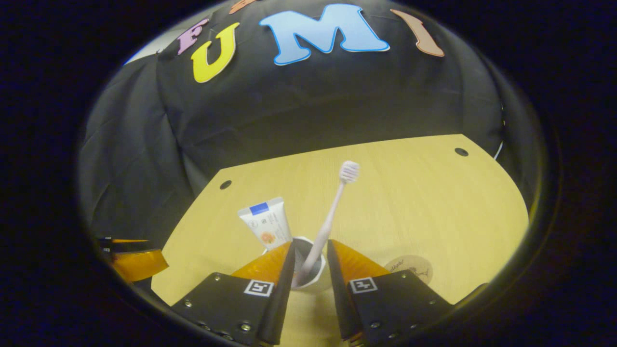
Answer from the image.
**I'm wondering how far point column 309, row 207 is from point column 427, row 220.
(A) 69.1 cm (B) 42.8 cm (C) 16.4 cm (D) 26.5 cm**
D

**How far from the camera would you say point column 309, row 207 is?
(A) 35.4 cm (B) 56.3 cm (C) 22.3 cm (D) 89.5 cm**
A

**Compute the norm of the vector from point column 419, row 163 to point column 254, row 132.
(A) 94.3 cm (B) 57.2 cm (C) 155.5 cm**
B

**Range to point column 339, row 137?
(A) 53.6 cm (B) 180.4 cm (C) 98.3 cm (D) 330.9 cm**
A

**Estimate depth: point column 427, row 220.
(A) 22.6 cm (B) 12.8 cm (C) 39.8 cm**
A

**Which is closer to the camera if you compare point column 254, row 132 and point column 389, row 90?
(A) point column 389, row 90 (B) point column 254, row 132**
A

**What depth would a depth sensor at the camera report for point column 419, row 163?
(A) 24.2 cm (B) 36.5 cm (C) 16.0 cm**
B

**Compute the depth of point column 374, row 206 in camera coordinates.
(A) 14.1 cm (B) 64.6 cm (C) 30.1 cm (D) 6.6 cm**
C

